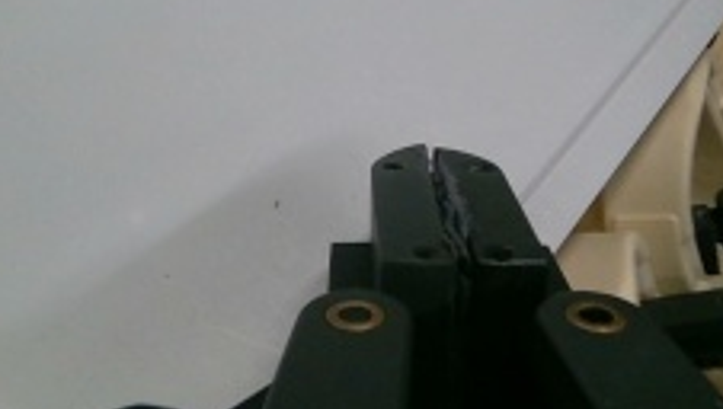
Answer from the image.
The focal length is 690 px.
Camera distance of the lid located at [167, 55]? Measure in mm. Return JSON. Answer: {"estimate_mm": 119}
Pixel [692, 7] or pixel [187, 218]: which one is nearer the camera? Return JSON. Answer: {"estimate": "pixel [187, 218]"}
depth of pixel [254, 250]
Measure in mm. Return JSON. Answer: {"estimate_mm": 105}
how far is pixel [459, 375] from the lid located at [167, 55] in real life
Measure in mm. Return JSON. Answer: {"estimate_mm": 75}
